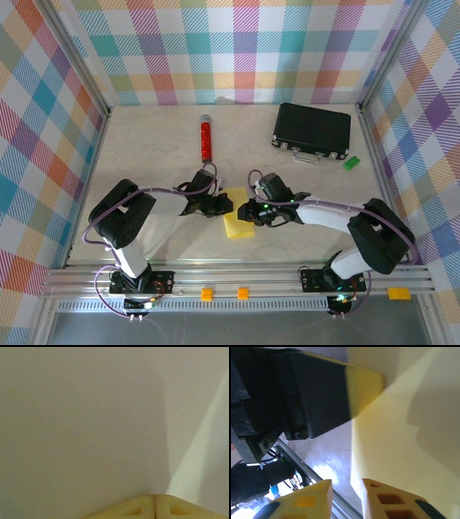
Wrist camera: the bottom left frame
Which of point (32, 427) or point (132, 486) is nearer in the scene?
point (32, 427)

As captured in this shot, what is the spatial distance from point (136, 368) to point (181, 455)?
36 mm

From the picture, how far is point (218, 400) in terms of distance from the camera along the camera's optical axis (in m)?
0.106

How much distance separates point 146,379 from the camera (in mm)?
83

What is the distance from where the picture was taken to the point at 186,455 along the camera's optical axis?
0.338ft

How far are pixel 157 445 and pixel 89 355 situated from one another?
0.118ft

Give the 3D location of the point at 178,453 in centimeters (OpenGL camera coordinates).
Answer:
(2.1, -0.7, -10.0)

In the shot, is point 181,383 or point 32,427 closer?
point 32,427

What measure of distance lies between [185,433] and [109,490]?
3.1 cm

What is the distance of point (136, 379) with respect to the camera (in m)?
0.081

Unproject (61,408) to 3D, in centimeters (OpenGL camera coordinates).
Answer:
(-1.2, 0.6, -7.1)

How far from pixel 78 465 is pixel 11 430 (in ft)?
0.063

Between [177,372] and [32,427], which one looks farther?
[177,372]

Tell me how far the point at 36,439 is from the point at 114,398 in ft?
0.070

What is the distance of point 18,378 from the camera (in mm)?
63

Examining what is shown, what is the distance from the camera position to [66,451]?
75 millimetres

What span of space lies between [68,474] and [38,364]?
2.7 centimetres

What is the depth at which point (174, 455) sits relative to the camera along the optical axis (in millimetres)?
99

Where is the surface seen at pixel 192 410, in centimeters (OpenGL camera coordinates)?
(2.5, 0.7, -9.9)

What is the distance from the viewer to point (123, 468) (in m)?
0.087

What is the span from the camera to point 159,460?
0.313 ft
